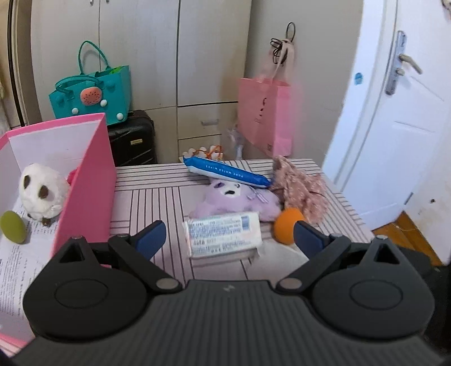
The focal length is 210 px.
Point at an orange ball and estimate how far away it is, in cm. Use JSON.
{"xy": [287, 226], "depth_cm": 23.7}
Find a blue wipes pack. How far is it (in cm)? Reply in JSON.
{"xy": [225, 170], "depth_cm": 27.8}
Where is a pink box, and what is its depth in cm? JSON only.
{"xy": [90, 180], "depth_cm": 18.2}
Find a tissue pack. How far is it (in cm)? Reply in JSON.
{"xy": [223, 236], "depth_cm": 21.6}
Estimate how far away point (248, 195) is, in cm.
26.4
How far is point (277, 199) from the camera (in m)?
0.28
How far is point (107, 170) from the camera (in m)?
0.26
